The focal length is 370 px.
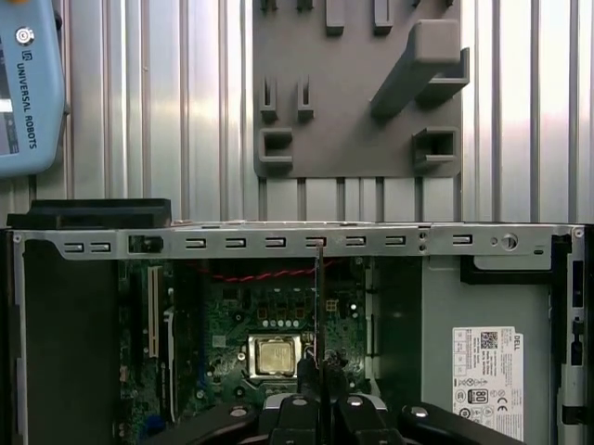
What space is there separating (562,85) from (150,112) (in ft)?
1.367

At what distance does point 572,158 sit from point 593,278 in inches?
8.65

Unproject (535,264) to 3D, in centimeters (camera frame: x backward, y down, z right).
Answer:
(-20.5, 2.1, 13.5)

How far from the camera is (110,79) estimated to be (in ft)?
1.207

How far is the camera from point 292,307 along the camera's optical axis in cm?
35.9

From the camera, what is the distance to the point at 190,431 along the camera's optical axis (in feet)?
0.311

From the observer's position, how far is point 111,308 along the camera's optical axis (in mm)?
355

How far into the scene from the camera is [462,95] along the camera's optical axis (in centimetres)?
36.8

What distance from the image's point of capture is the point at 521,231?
20.3 centimetres

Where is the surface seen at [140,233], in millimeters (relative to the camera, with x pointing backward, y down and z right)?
(-203, 3, -86)

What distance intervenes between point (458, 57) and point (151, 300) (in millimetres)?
320

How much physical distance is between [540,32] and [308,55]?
23.6cm

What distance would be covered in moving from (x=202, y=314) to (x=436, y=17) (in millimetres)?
373

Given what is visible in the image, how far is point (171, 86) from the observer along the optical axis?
368 millimetres

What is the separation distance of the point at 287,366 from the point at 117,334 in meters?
0.170

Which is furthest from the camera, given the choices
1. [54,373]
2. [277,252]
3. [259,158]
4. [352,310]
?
[352,310]

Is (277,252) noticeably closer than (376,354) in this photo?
Yes

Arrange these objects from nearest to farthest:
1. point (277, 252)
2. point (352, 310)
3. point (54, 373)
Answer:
point (277, 252), point (54, 373), point (352, 310)

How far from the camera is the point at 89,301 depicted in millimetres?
317

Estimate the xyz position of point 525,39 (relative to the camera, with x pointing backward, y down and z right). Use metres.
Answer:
(-0.367, -0.190, 0.232)

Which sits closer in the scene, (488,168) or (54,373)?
(54,373)

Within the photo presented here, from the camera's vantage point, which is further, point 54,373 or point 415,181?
point 415,181

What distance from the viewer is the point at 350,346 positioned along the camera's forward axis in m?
0.361
